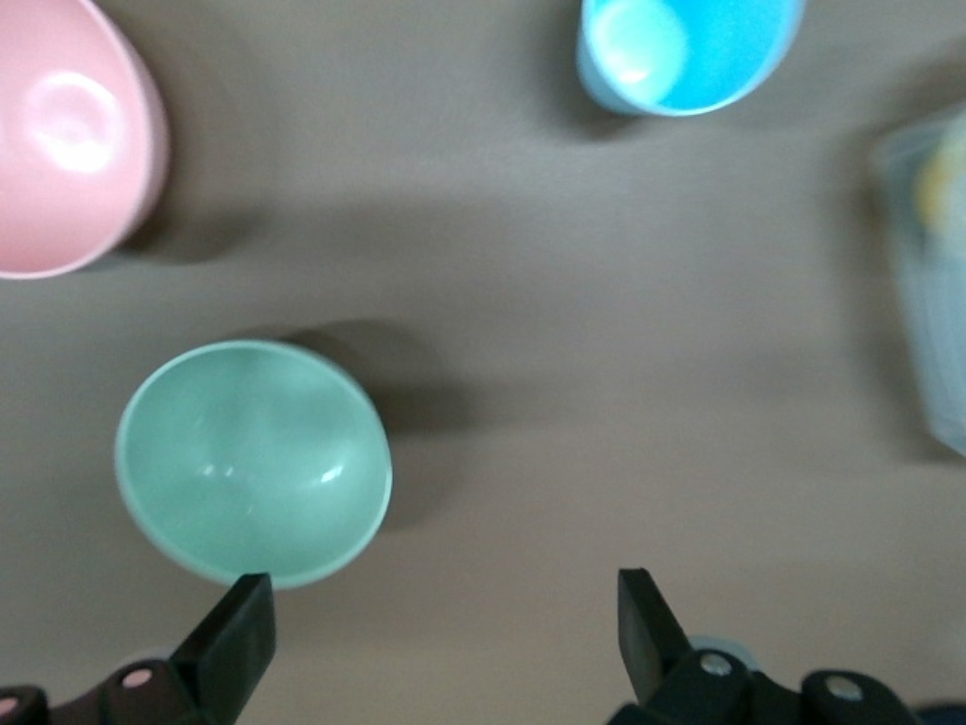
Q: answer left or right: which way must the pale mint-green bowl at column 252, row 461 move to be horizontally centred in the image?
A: Right
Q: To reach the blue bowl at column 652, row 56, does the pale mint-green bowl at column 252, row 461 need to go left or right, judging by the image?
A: Right
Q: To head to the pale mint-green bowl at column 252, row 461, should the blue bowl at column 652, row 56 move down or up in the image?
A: Down
